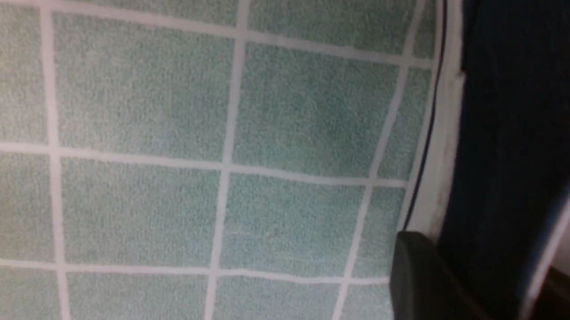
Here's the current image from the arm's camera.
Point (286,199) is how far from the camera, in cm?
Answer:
The camera is 13.1 cm from point (286,199).
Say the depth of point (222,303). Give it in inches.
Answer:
I'd say 5.7 in.
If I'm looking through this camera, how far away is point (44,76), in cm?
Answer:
Somewhere near 10.6 cm.
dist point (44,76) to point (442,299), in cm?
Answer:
About 11.1 cm.
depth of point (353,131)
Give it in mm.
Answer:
124 mm from the camera.
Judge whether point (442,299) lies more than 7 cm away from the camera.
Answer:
yes
